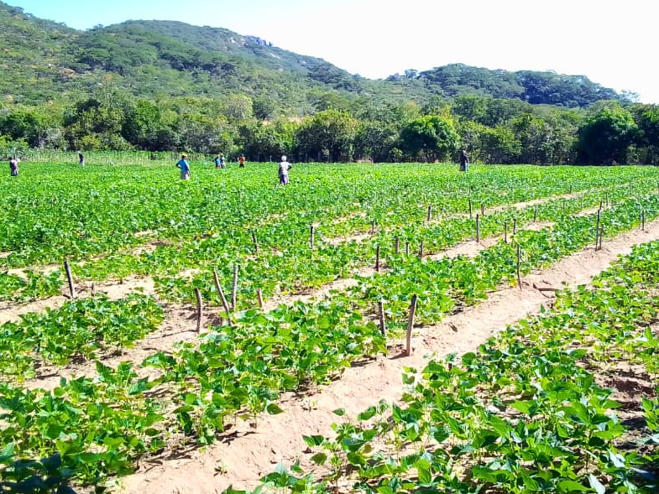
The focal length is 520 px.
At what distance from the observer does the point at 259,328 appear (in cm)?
673

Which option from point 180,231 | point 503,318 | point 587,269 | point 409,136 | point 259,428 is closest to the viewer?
point 259,428

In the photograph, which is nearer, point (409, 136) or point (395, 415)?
point (395, 415)

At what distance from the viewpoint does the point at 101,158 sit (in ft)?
191

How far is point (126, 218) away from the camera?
15931 mm

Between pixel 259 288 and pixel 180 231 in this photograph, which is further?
pixel 180 231

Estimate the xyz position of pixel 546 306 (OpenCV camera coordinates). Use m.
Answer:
(3.83, 1.05, 9.03)

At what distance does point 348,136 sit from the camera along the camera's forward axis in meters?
66.9

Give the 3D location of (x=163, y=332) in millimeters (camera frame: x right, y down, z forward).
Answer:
(-2510, 1296, 8091)

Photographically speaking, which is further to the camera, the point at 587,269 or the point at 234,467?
the point at 587,269

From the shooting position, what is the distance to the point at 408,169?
149ft

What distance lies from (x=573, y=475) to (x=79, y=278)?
10.2 meters

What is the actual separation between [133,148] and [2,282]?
6473 cm

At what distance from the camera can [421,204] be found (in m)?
21.1

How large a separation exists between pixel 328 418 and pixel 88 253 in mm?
9312

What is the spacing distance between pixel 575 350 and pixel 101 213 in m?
15.3

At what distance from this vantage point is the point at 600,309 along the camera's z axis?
7.54 metres

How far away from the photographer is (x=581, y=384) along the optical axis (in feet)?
15.7

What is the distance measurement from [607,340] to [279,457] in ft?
13.6

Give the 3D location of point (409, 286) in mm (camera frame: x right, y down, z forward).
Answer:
(1312, 643, 8482)

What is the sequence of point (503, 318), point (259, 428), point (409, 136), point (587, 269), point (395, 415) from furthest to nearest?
point (409, 136)
point (587, 269)
point (503, 318)
point (259, 428)
point (395, 415)

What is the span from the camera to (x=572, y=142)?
63.6 m

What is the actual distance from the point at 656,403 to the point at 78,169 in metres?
47.3
